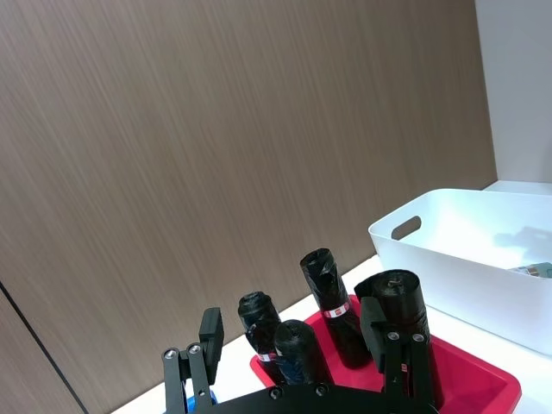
### Depth of pixel [450, 268] from the viewer?
17 in

### What's the distance to pixel [249, 15] from the camera position?
21 in

### what depth is pixel [232, 190] at
22 in

### Is pixel [304, 123] nearer than 10 in to the camera or not?
Nope

### As seen in the photo, which lies farther from the camera: pixel [260, 305] or pixel [241, 286]?
Pixel [241, 286]

### What's the camera's distance to pixel [178, 136]?
20 in

